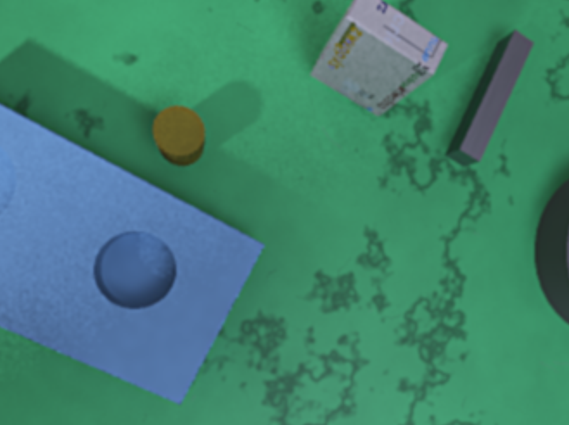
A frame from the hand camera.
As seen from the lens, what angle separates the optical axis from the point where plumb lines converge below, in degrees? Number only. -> 11
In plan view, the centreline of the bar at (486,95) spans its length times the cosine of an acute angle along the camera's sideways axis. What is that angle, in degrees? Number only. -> 63
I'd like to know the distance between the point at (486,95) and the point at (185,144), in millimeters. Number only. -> 148
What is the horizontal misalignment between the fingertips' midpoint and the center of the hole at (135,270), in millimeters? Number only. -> 74
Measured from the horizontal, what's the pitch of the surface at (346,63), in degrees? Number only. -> 90
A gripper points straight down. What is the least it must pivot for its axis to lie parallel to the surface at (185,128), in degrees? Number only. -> 90
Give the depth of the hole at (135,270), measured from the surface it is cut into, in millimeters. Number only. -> 14
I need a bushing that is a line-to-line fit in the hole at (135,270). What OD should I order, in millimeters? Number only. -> 31
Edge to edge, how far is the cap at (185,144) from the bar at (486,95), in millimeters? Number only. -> 122
